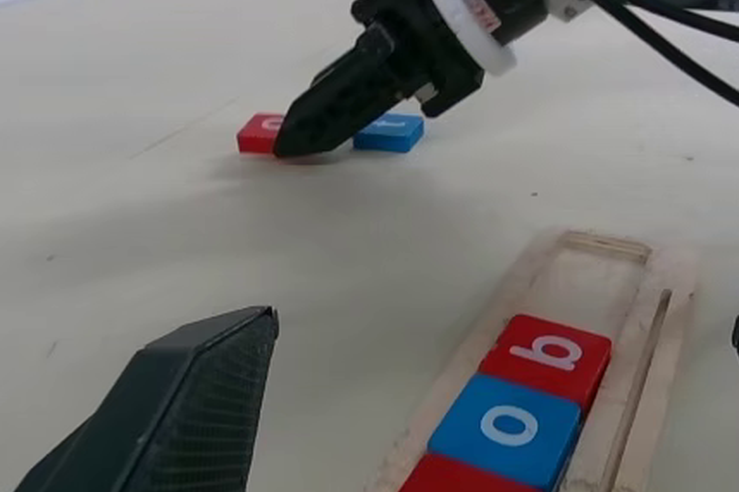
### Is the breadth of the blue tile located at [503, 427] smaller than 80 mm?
Yes

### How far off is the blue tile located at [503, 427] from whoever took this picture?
178 mm

